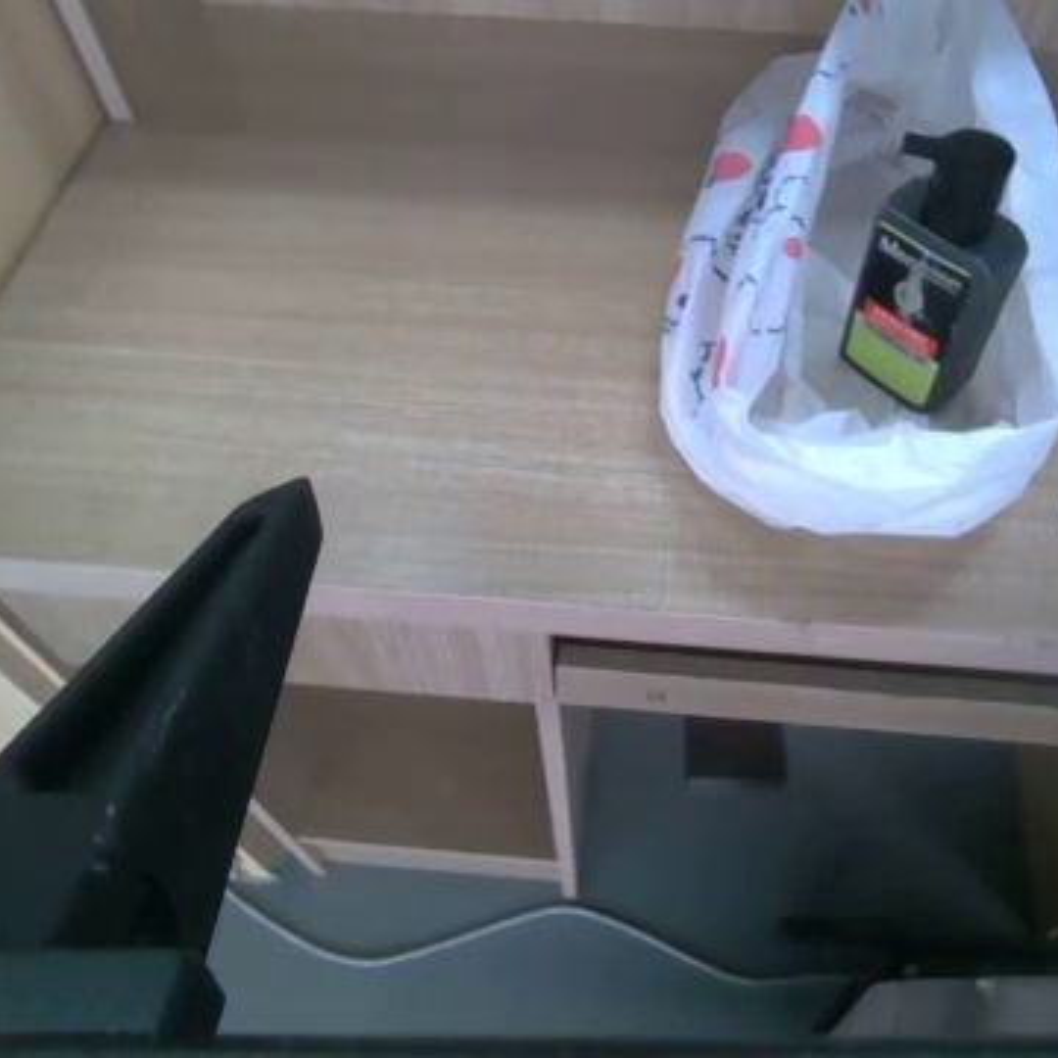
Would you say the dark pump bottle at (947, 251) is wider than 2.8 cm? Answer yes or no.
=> yes
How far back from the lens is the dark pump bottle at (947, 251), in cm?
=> The distance between the lens and the dark pump bottle at (947, 251) is 40.5 cm.
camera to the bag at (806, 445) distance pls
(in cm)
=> The estimated depth of the bag at (806, 445) from the camera is 37.7 cm.
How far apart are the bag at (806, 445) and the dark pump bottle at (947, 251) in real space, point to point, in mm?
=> The distance of the bag at (806, 445) from the dark pump bottle at (947, 251) is about 110 mm.
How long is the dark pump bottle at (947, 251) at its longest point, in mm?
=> At full length, the dark pump bottle at (947, 251) measures close to 126 mm.
